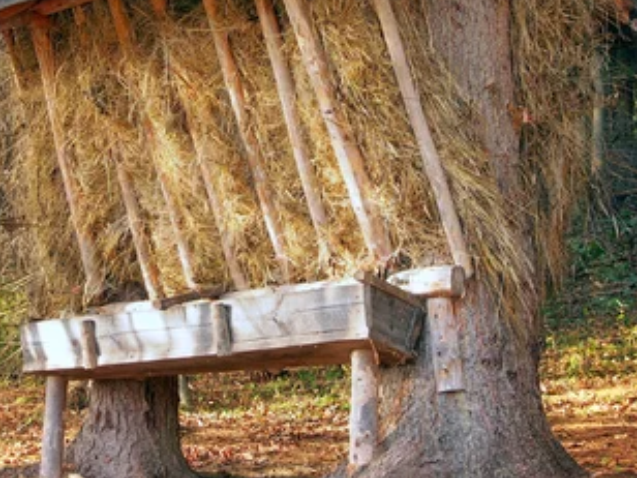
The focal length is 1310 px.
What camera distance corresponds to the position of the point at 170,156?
772 cm

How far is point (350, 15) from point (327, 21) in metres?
0.13

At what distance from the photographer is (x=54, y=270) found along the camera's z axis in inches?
330

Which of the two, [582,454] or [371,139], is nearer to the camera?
[371,139]

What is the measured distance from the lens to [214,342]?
731 centimetres

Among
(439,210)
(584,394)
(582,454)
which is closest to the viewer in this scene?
(439,210)

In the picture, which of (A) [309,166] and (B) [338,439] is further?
(B) [338,439]

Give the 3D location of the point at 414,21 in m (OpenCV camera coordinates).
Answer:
(0.54, -1.22, 7.36)

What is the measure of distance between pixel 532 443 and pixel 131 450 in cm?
270

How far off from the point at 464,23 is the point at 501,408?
2131mm

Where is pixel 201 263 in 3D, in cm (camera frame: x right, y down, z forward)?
(-69, 15, 770)

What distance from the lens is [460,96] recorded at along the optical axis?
7.30 meters

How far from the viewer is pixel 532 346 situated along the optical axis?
7426 mm

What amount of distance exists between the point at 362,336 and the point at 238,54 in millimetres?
1879

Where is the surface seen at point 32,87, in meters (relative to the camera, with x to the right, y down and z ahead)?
(-1.88, -0.99, 8.44)

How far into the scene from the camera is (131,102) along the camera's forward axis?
25.9 feet

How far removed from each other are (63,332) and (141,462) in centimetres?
103

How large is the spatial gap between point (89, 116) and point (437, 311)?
2.52 meters

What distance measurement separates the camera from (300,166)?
7128mm

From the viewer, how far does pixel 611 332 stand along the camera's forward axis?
15542 mm

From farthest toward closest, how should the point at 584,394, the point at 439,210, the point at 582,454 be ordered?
the point at 584,394, the point at 582,454, the point at 439,210

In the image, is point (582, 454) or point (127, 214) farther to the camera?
point (582, 454)

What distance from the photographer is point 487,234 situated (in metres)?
7.10
